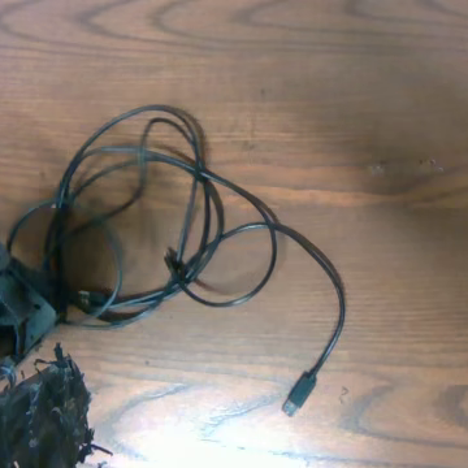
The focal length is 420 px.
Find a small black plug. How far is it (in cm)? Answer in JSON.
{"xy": [302, 390], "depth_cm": 40.0}
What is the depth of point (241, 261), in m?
0.437
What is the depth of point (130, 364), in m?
0.415
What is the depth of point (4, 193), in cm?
46.2
